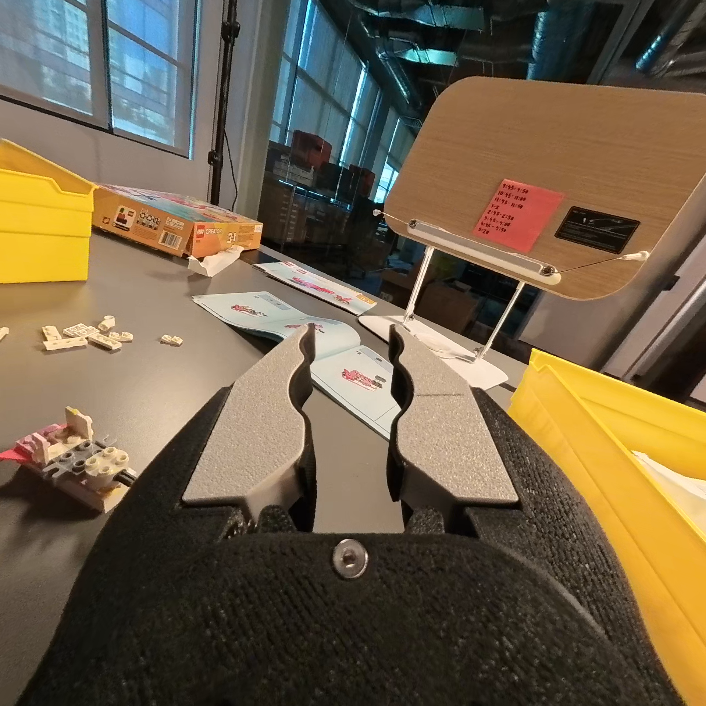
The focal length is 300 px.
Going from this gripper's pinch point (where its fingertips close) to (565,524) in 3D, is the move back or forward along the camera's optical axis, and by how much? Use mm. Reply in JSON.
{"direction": "back", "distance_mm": 95}

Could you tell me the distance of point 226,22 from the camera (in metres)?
0.76

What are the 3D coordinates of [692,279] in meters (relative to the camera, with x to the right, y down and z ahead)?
(3.291, -0.714, 2.867)

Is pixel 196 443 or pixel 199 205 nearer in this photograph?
pixel 196 443

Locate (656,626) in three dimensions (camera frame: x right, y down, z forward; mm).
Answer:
(115, 103, 112)

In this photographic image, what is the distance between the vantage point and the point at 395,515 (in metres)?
0.19

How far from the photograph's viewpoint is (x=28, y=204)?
26.0cm

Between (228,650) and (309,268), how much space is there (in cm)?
70.0

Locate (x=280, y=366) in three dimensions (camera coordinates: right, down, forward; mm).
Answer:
(-25, 5, 104)

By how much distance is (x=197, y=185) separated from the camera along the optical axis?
10.478ft

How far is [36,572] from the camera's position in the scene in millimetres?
119

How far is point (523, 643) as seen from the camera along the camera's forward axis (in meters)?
0.04

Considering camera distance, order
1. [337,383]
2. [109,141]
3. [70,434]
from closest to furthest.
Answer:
[70,434] → [337,383] → [109,141]

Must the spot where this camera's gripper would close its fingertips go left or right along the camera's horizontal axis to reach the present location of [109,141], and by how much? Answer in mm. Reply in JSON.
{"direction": "left", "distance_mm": 1996}

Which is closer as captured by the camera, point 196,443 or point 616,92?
point 196,443

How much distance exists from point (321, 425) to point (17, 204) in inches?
12.70

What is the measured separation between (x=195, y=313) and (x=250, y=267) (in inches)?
9.94

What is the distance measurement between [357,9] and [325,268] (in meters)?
2.82

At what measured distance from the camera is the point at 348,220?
171.48 inches

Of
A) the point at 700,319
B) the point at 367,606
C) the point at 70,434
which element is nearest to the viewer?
the point at 367,606

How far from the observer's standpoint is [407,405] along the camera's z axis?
0.09 metres

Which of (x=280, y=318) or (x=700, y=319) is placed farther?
(x=700, y=319)

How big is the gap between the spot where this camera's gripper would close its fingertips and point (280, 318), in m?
0.27

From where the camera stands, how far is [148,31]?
7.917 ft

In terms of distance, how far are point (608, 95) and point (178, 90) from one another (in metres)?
3.75

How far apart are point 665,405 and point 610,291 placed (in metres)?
0.14

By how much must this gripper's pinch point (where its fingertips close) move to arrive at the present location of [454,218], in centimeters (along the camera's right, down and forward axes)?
(14.6, -17.9, 27.2)
